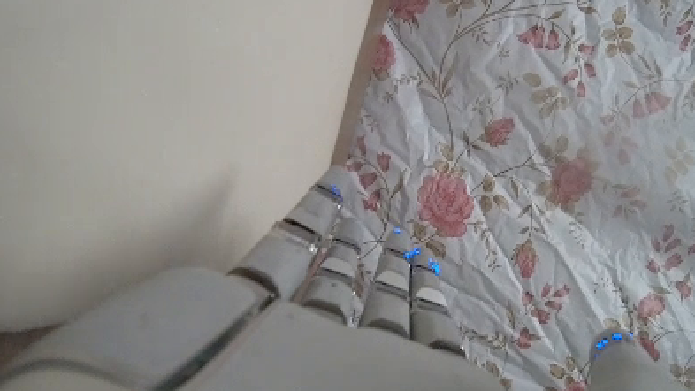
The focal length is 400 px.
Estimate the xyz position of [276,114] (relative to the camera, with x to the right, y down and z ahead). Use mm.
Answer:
(-39, -43, 251)

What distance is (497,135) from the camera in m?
0.520

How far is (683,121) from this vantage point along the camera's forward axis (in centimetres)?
47.5

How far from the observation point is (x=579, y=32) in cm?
50.3

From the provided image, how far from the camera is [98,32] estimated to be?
0.419 ft

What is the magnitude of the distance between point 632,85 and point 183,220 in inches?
22.20

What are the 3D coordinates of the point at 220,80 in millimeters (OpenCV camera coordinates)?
(-53, -45, 189)

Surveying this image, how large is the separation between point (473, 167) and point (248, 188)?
0.369 m

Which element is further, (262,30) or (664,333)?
(664,333)

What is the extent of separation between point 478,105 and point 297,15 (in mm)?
347

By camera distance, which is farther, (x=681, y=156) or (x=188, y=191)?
(x=681, y=156)

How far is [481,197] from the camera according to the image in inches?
20.39

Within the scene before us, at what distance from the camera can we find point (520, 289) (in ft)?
1.606

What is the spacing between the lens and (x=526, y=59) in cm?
51.3

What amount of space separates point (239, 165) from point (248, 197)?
0.024m

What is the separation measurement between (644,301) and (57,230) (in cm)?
59.6

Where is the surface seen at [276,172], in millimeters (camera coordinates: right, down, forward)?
(-43, -13, 272)

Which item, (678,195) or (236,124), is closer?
(236,124)

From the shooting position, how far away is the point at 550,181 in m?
0.503

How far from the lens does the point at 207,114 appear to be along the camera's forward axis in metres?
0.186

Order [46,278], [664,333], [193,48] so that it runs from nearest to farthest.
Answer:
[46,278], [193,48], [664,333]

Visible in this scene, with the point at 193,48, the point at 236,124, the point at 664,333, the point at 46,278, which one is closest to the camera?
the point at 46,278
